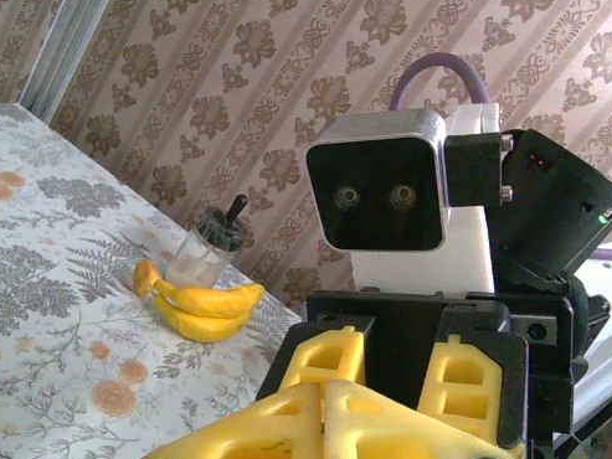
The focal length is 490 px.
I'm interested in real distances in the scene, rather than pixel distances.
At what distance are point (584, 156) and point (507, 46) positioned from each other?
0.193 metres

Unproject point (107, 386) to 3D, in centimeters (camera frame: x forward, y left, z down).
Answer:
(44.2, 18.1, 14.3)

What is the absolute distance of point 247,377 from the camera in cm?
56.7

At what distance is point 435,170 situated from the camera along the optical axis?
14.4 centimetres

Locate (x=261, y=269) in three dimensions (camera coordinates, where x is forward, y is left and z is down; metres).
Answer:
(0.816, 0.075, 0.068)

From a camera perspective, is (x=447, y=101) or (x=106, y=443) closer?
(x=106, y=443)

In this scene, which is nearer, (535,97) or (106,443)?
(106,443)

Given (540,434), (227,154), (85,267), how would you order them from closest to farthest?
(540,434) < (85,267) < (227,154)

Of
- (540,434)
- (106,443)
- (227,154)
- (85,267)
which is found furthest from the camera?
(227,154)

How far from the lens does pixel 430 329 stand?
0.164 m

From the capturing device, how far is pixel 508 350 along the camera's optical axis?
5.31 inches

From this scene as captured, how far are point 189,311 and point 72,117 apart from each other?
1.592 ft

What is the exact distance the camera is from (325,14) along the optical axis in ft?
2.302

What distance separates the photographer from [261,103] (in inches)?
29.52

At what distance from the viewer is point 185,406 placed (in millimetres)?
477

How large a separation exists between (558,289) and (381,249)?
0.363 feet

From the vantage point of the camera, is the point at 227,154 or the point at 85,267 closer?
the point at 85,267

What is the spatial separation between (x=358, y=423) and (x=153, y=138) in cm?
79.7

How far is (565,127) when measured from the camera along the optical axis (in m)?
0.679

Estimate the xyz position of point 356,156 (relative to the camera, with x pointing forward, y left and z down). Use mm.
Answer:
(150, -16, -22)

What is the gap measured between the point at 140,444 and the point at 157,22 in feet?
2.022

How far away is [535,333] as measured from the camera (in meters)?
0.165

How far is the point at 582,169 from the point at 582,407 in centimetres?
30.7
